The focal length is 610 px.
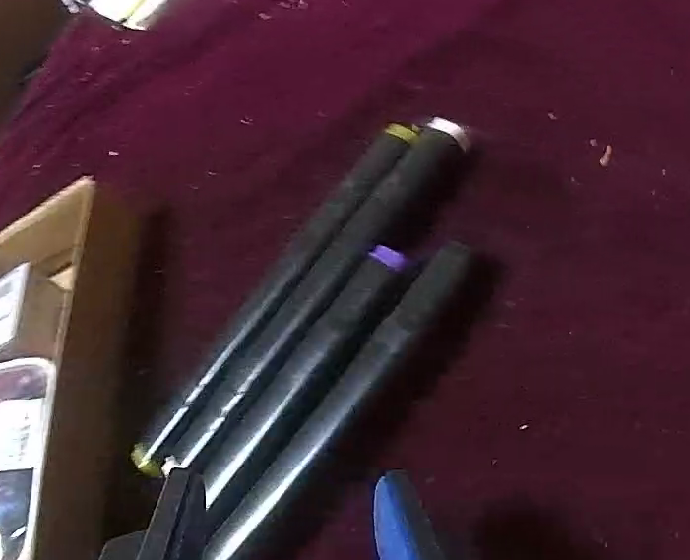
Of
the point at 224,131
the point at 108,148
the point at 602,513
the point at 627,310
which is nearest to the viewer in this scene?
the point at 602,513

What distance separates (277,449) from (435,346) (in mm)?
55

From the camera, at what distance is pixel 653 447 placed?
5.01 inches

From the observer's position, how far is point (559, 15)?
0.212 m

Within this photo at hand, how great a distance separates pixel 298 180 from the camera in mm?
241

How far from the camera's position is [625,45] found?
0.189 metres

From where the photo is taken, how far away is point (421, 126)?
7.98 inches

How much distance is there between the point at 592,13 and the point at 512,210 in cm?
9.6

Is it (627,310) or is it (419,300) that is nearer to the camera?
(627,310)

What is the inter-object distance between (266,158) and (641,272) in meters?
0.166

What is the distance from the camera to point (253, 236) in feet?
0.782

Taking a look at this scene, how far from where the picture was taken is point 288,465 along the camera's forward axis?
0.527ft

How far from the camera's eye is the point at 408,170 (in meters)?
0.193

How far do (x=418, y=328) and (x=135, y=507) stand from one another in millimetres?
122

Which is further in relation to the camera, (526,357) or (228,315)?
(228,315)

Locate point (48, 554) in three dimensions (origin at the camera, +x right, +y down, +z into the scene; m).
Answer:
(-0.096, 0.089, 0.165)

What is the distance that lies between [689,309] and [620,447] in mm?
40

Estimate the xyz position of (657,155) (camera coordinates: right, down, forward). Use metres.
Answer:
(0.095, -0.039, 0.164)

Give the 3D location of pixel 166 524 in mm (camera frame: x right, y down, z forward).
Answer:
(-30, 41, 93)

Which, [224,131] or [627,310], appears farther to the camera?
[224,131]

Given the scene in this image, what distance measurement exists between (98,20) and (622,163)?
530mm

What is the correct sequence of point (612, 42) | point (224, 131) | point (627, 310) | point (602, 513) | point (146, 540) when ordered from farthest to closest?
1. point (224, 131)
2. point (612, 42)
3. point (627, 310)
4. point (602, 513)
5. point (146, 540)

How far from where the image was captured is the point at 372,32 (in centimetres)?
26.7
